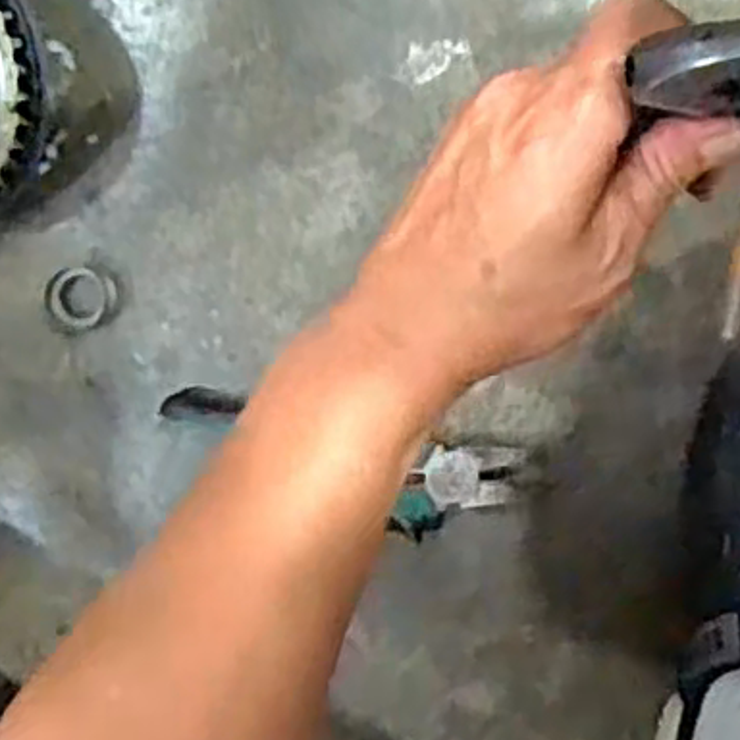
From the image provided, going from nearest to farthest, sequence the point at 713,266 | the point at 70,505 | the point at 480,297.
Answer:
the point at 480,297
the point at 713,266
the point at 70,505

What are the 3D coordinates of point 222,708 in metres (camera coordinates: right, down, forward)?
(-0.039, 0.088, 0.309)

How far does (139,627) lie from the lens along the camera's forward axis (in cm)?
31.0

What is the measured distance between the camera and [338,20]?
0.573 m

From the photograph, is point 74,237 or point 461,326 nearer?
point 461,326

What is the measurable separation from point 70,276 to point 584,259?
32.8 centimetres

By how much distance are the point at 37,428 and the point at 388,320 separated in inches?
13.04

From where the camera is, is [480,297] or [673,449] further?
[673,449]

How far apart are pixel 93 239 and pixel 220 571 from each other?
319mm

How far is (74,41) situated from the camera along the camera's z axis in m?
0.584

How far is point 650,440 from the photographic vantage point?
0.586 meters

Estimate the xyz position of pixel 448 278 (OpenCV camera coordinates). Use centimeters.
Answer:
(2.3, -2.7, 34.0)

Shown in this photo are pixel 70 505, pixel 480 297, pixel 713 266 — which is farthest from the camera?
pixel 70 505

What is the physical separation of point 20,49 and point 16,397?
19.3 cm

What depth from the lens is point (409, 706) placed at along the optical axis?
599 mm

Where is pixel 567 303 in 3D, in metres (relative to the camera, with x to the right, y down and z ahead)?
(0.058, -0.020, 0.346)

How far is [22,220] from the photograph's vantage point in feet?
1.924

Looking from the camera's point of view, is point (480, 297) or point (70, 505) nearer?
point (480, 297)

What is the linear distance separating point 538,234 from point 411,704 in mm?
337

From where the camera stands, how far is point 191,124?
23.05 inches

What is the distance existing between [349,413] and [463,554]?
268 mm

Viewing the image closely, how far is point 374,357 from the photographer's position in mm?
342

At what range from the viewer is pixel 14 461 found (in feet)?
2.037
